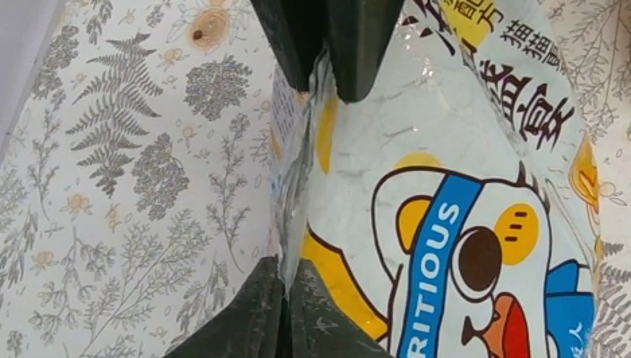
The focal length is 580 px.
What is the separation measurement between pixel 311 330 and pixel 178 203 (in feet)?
1.288

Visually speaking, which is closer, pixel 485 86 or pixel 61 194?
pixel 485 86

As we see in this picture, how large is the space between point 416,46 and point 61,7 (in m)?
0.513

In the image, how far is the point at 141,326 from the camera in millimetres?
448

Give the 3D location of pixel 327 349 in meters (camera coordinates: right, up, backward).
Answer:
(0.002, -0.026, -0.087)

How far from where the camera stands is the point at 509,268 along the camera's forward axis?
0.212 meters

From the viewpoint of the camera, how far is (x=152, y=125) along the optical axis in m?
0.502

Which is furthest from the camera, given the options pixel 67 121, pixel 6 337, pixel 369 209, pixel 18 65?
pixel 18 65

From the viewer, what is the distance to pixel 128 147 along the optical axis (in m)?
0.504

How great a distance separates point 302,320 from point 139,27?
49.9 cm

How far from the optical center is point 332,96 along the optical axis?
15.5 centimetres

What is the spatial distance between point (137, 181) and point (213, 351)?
429mm

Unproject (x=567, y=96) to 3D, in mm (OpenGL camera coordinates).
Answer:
(102, 33, -240)

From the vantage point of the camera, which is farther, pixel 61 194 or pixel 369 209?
pixel 61 194

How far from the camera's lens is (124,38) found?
543mm

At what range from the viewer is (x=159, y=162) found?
0.489 m

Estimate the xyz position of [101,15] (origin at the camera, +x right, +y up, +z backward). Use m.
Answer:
(-0.209, 0.159, -0.561)

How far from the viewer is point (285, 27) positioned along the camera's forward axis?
0.129 m

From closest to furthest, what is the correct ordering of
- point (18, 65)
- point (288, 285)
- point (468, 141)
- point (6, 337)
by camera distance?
point (288, 285)
point (468, 141)
point (6, 337)
point (18, 65)

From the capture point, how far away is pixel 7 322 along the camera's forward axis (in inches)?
19.38

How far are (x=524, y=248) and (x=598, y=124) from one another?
8.24 inches

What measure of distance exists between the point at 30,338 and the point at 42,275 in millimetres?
54

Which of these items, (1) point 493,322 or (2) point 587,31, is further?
(2) point 587,31
